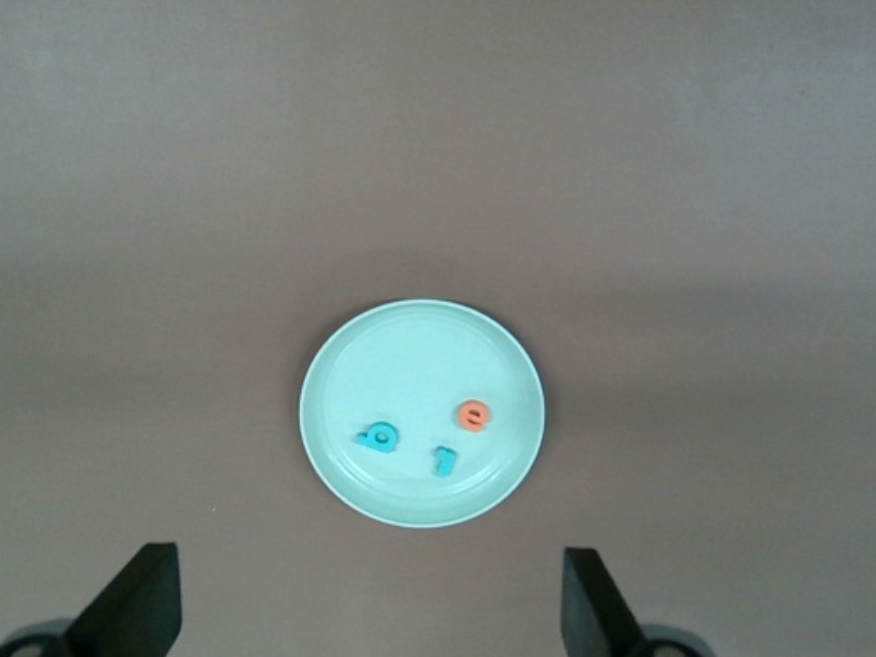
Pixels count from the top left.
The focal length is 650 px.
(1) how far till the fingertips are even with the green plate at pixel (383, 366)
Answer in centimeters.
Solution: 37.3
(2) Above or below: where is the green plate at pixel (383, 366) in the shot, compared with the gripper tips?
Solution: Above
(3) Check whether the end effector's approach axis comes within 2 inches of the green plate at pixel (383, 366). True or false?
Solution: True
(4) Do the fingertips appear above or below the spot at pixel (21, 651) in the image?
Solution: Above
